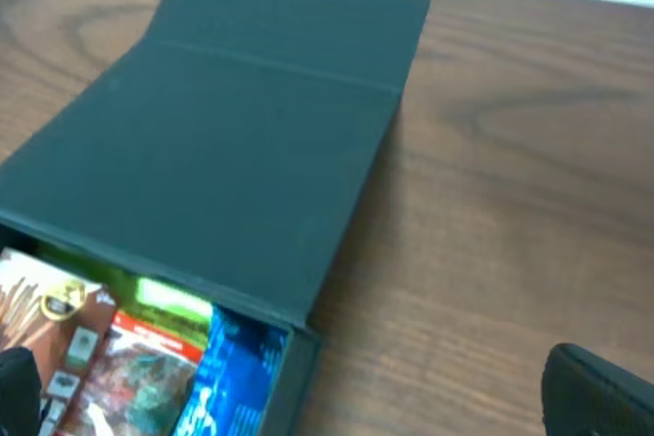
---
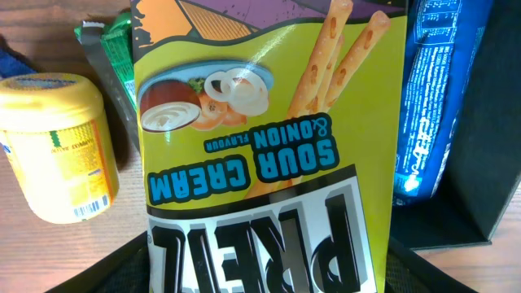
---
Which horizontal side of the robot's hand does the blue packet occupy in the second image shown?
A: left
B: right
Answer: B
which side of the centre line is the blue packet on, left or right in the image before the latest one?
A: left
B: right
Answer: A
